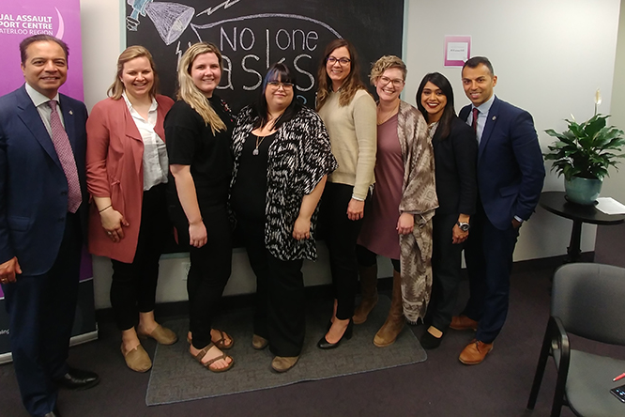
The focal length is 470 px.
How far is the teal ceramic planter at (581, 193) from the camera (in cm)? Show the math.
Edge pixels: (564, 186), (601, 186)
Real size ≈ 25.2 cm
Size in pixels = 601 - 564 = 37 px
Depth = focal length · real size / size in pixels = 470 · 25.2 / 37 = 320.1 cm
